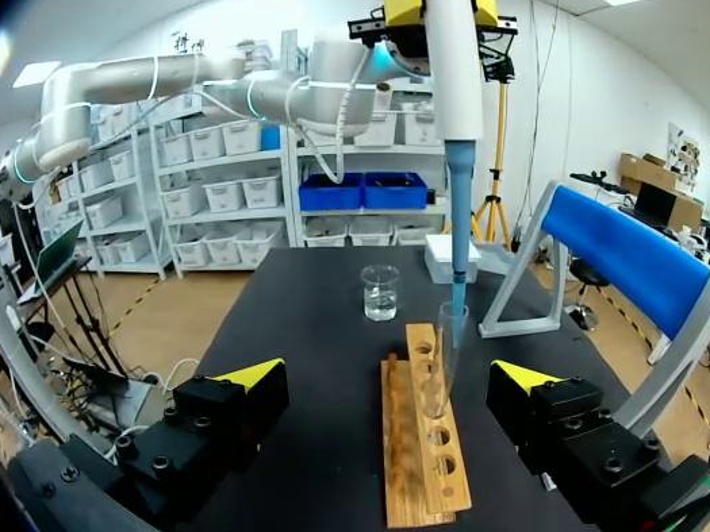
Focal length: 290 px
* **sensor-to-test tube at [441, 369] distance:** 0.204 m.
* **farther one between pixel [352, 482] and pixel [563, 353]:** Pixel [563, 353].
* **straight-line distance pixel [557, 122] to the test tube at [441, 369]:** 2.878 m.
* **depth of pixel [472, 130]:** 0.118 m.
